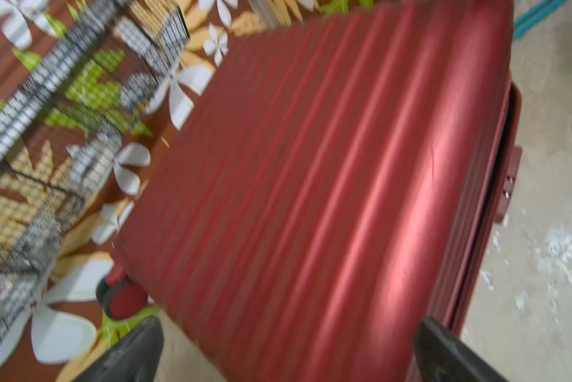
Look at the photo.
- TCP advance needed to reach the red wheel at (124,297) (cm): 18.5
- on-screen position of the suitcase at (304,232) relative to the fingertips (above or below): above
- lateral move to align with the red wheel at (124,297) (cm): left by 21.9
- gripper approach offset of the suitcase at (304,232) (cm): 11.2
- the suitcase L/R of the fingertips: right
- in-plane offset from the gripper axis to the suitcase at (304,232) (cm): right by 1.3, down by 4.0
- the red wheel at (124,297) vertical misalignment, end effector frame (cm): down by 19.3
